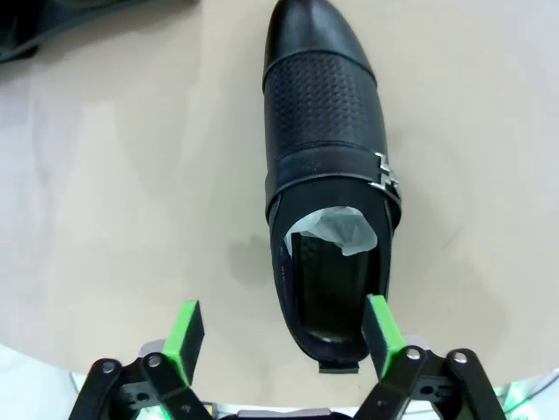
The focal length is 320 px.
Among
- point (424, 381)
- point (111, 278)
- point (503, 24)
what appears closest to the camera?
point (424, 381)

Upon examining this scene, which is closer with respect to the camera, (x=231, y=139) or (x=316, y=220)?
(x=316, y=220)

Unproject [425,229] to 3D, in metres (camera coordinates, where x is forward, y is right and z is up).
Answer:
(0.249, 0.123, -0.016)

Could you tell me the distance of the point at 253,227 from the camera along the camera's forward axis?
0.266 m

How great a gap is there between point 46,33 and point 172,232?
0.230 metres

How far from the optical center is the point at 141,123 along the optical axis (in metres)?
0.265

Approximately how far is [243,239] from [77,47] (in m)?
0.272

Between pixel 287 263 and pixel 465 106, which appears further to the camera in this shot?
pixel 465 106

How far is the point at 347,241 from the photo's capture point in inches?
7.23

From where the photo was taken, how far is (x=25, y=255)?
1.013ft

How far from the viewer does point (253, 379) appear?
0.290 metres

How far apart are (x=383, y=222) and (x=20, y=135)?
39.7cm

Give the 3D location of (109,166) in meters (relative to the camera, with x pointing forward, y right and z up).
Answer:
(0.275, -0.163, 0.042)

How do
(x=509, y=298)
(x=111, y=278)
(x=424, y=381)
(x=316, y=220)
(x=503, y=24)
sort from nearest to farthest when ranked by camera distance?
(x=424, y=381) < (x=316, y=220) < (x=503, y=24) < (x=509, y=298) < (x=111, y=278)

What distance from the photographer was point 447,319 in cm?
25.7

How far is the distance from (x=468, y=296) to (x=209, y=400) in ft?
0.946

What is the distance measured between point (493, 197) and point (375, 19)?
18.3cm

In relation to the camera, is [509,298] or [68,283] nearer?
[509,298]

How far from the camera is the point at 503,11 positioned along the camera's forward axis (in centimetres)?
20.6

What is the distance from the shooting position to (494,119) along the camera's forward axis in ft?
0.743

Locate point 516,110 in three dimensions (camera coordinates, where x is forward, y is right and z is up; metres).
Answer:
(0.222, 0.213, 0.091)

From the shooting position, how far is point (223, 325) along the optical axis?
0.284 metres

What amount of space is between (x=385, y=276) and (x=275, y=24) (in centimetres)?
19.4
